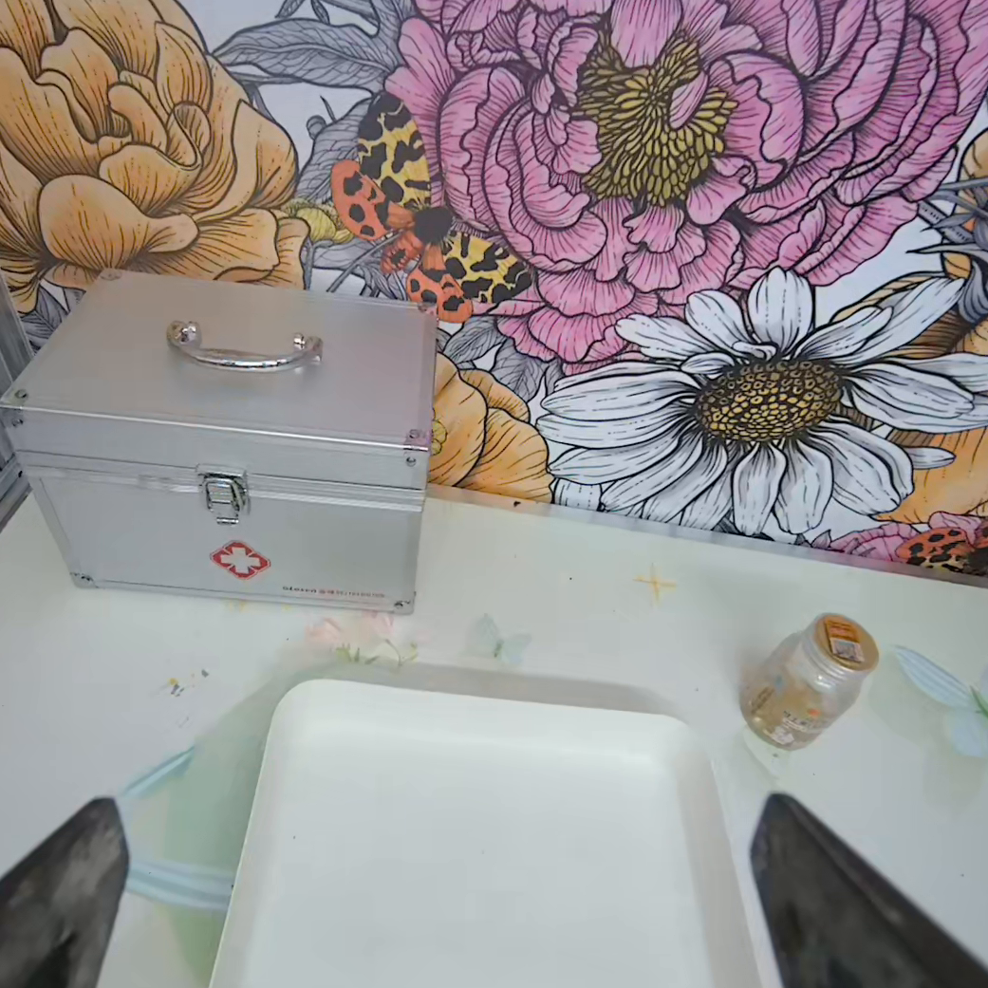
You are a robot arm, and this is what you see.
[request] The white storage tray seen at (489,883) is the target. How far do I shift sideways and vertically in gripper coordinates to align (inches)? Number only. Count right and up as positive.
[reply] (0.9, -10.9)
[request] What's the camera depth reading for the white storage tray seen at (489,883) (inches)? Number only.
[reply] 14.6
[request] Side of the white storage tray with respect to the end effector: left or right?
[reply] right
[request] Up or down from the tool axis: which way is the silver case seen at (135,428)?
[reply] down
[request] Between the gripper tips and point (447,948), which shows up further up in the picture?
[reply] the gripper tips
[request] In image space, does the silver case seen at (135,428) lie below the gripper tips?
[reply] no
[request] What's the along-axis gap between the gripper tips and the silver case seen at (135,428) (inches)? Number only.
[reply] 11.3
